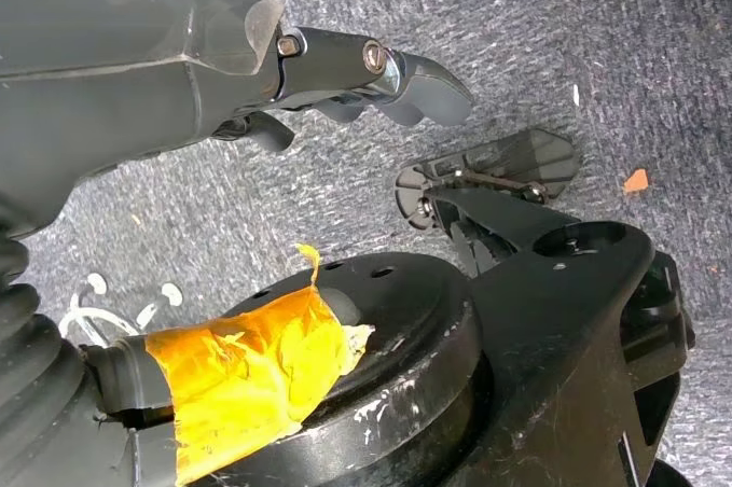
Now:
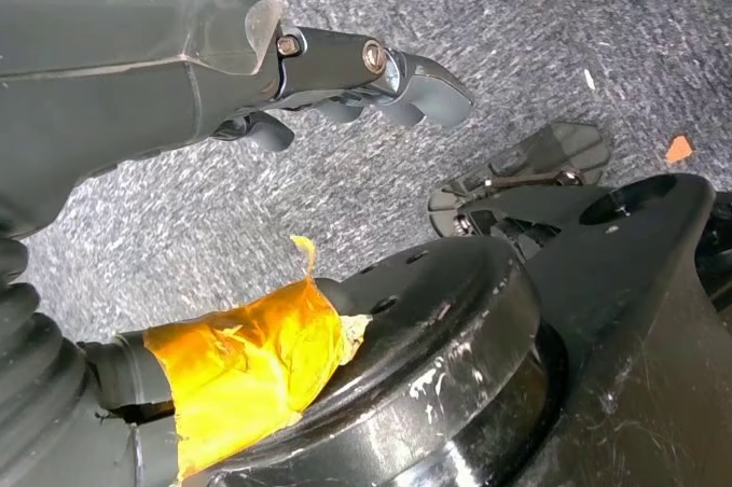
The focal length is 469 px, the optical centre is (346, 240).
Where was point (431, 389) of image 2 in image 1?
[373, 416]
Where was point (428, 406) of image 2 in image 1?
[367, 430]
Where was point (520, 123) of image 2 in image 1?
[501, 121]
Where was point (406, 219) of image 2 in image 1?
[373, 188]
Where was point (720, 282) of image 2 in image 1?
[637, 335]
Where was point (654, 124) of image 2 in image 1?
[623, 152]
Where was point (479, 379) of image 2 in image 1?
[415, 412]
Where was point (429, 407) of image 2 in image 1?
[368, 431]
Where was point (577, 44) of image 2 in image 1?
[573, 58]
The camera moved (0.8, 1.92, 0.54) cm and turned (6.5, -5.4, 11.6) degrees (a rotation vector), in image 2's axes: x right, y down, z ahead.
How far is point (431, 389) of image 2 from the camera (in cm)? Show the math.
Match in image 1: (373, 416)
Lens distortion: small
Without the rotation = (373, 416) rotated by (-6.5, 5.4, -11.6) degrees = (463, 468)
Shift in y = 468 - 389 = 79 px
Pixels from centre = 468 - 240 = 228 px
Depth = (focal length * move down - pixels from centre * move ahead) / shift = (469 * 1.92 - 228 * 0.54) / 79 = (900.48 - 123.12) / 79 = 777.36 / 79 = 9.8 cm
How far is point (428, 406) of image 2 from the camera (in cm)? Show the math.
Match in image 1: (367, 430)
Lens distortion: small
Without the rotation = (367, 430) rotated by (-6.5, 5.4, -11.6) degrees = (460, 484)
Shift in y = 484 - 406 = 78 px
Pixels from centre = 484 - 240 = 244 px
Depth = (focal length * move down - pixels from centre * move ahead) / shift = (469 * 1.92 - 244 * 0.54) / 78 = (900.48 - 131.76) / 78 = 768.72 / 78 = 9.9 cm
